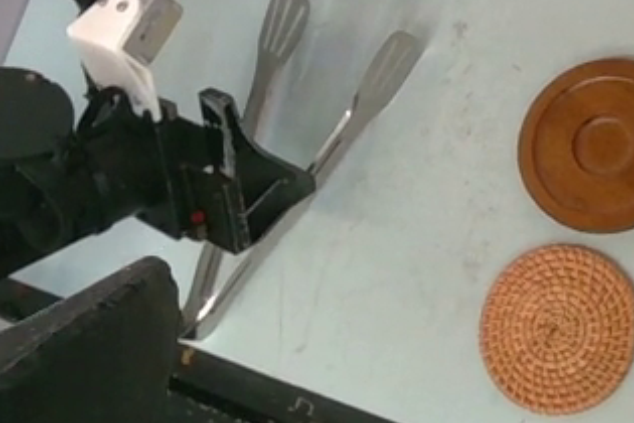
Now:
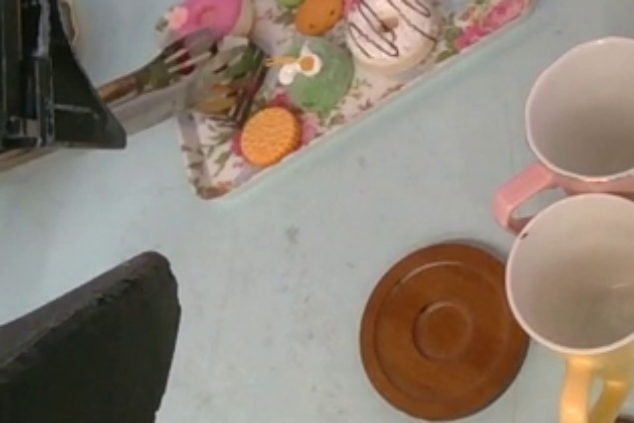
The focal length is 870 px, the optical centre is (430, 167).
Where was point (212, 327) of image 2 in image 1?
[371, 110]
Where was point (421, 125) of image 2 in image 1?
out of view
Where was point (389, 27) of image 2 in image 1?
out of view
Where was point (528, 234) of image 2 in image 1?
out of view
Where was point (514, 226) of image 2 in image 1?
out of view
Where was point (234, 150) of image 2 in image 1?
out of view
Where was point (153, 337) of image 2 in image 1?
on the gripper
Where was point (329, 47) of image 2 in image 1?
out of view
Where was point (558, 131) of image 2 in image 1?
out of view
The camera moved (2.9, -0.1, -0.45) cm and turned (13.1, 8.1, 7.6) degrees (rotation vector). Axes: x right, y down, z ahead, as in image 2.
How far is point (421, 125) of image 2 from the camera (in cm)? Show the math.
In image 1: out of view, so can't triangulate
Estimated depth ~ 61.5 cm
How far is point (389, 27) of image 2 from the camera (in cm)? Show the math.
In image 1: out of view, so can't triangulate
Estimated depth ~ 62.5 cm
